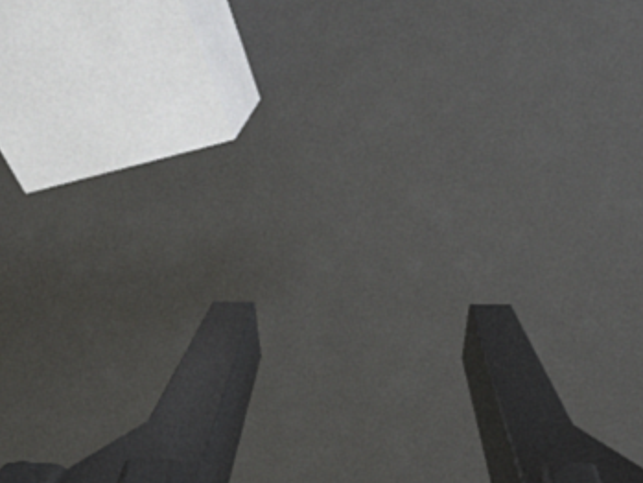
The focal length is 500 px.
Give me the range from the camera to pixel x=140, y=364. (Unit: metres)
0.153
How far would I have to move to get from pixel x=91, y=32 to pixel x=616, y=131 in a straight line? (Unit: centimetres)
11.4
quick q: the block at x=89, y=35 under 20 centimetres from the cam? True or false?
True.
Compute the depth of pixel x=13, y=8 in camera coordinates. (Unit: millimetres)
78
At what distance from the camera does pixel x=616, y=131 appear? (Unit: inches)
4.6
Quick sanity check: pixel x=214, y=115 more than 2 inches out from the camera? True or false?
True.
